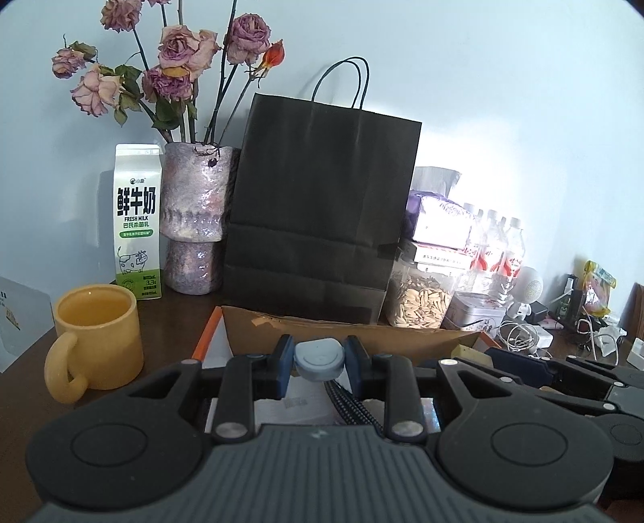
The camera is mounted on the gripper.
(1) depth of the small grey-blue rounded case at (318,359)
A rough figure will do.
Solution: Approximately 0.12 m.
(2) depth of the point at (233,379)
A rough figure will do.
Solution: Approximately 0.08 m.
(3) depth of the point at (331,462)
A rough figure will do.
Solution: Approximately 0.05 m.
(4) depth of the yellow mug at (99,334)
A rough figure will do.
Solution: Approximately 0.21 m.
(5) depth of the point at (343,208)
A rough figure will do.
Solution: Approximately 0.43 m.
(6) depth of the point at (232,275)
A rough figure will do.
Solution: Approximately 0.45 m.
